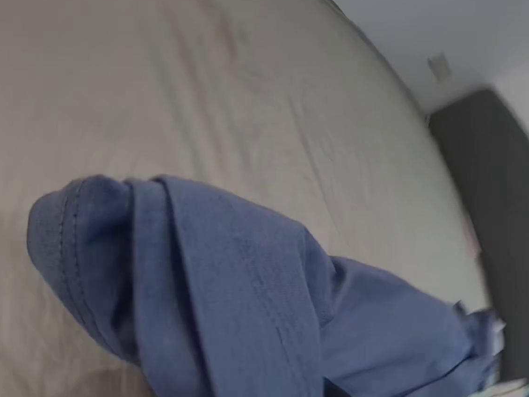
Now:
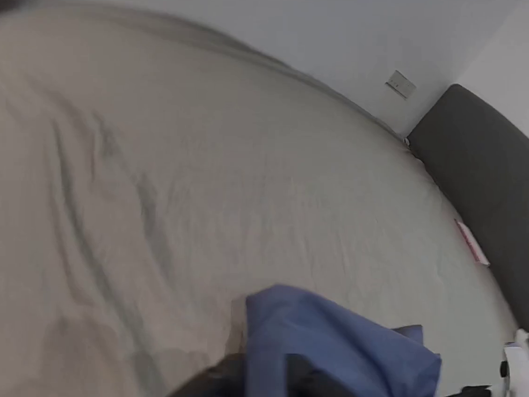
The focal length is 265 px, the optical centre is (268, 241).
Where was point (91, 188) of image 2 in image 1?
[231, 72]
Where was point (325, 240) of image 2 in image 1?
[401, 196]
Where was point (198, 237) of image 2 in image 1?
[333, 162]
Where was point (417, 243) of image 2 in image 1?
[443, 219]
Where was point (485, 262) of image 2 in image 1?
[479, 248]
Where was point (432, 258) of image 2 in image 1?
[450, 236]
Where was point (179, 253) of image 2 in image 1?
[325, 175]
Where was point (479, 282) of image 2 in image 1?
[472, 269]
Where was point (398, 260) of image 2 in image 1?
[436, 230]
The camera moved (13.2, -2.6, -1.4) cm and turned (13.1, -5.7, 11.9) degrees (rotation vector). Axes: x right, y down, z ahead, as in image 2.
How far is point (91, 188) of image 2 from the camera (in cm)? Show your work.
Same point in image 1: (231, 72)
Lens distortion: too large to triangulate
Estimated depth ≈ 20.5 cm
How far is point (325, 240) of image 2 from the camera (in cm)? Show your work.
Same point in image 1: (401, 196)
Lens distortion: too large to triangulate
Estimated depth ≈ 33.4 cm
